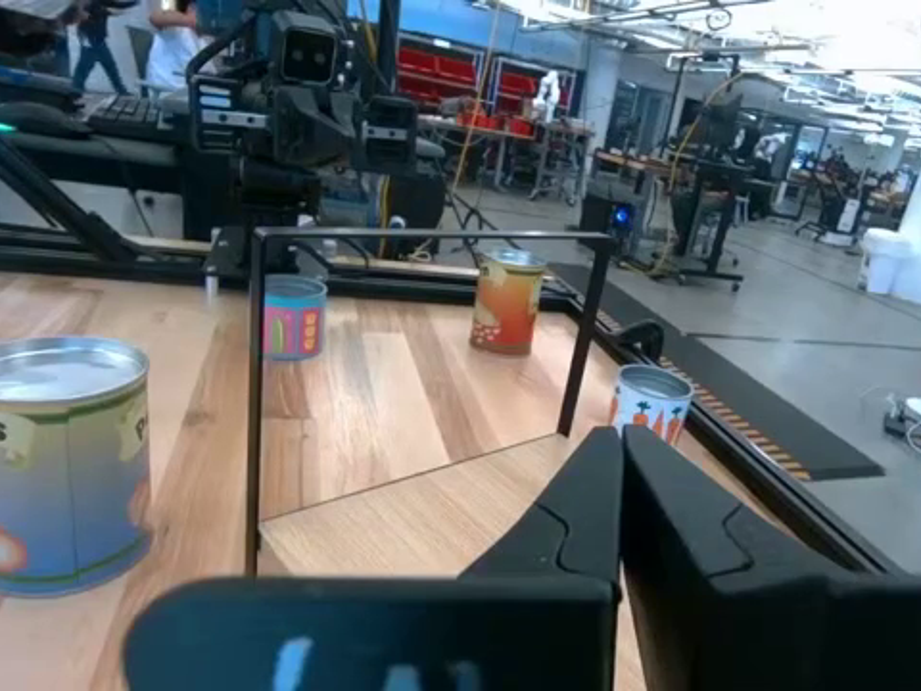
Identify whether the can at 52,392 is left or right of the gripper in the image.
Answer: left
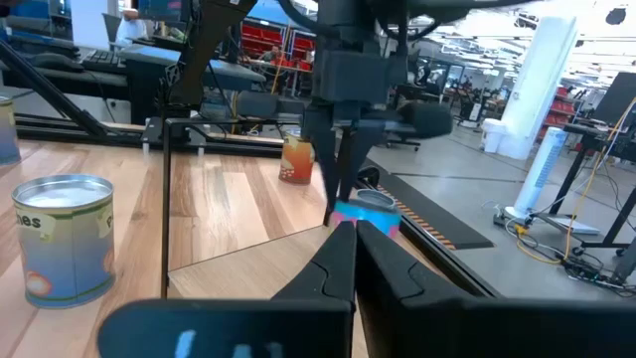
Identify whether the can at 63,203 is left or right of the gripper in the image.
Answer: left
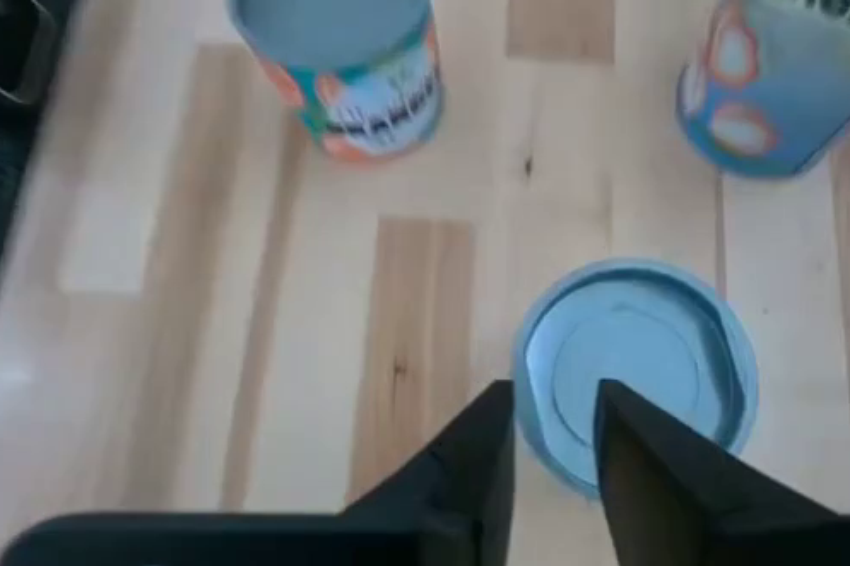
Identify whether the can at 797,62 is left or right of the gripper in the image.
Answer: right
